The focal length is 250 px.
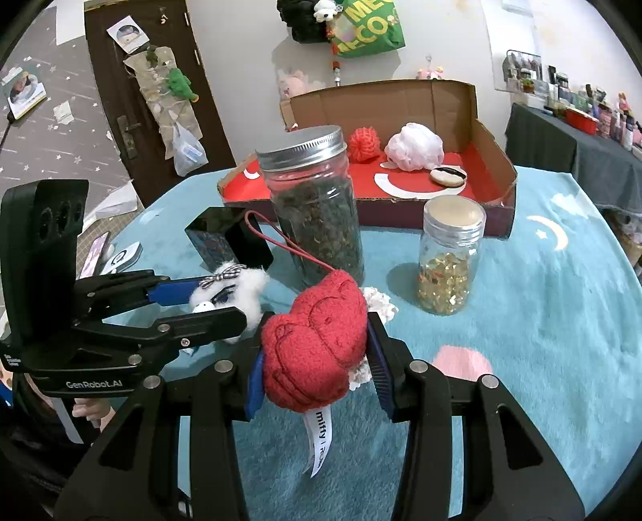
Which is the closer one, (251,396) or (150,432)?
(150,432)

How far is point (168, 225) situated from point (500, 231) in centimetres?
52.0

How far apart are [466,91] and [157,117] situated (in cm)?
147.2

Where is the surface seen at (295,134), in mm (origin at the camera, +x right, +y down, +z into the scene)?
(-15, -79, 149)

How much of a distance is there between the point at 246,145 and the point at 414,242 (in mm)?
1688

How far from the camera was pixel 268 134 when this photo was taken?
1472 millimetres

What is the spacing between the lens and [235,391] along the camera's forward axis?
68 millimetres

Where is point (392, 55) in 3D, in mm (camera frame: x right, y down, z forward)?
(363, -983, 882)

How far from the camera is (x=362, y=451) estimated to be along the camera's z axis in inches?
4.19

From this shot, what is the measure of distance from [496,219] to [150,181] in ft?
4.90

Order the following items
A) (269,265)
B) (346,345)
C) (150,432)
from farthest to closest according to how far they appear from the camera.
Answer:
(269,265) → (346,345) → (150,432)

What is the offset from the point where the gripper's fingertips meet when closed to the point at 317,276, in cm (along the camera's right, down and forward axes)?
(-0.2, -2.1, 5.4)

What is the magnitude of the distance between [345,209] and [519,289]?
162 millimetres

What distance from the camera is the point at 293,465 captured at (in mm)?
105

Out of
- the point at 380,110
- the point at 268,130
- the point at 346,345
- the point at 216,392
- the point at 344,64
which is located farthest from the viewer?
the point at 268,130

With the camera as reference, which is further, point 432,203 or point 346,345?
point 432,203

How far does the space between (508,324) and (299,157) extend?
18.3 centimetres

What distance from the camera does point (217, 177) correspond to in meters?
0.58

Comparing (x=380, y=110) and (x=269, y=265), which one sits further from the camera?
(x=380, y=110)

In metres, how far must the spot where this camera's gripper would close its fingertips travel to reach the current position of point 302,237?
0.06

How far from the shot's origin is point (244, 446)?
118 millimetres

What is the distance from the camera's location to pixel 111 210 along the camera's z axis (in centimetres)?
89.0

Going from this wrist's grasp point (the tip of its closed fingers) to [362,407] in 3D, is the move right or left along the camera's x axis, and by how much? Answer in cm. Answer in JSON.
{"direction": "right", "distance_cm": 2.5}

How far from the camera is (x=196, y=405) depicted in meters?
0.06

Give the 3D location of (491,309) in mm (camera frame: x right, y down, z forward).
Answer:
(132, 41, 153)

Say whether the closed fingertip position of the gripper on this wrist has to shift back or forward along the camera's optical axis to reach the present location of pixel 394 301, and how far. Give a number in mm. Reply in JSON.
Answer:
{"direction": "forward", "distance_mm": 55}

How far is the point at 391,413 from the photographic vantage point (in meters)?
0.06
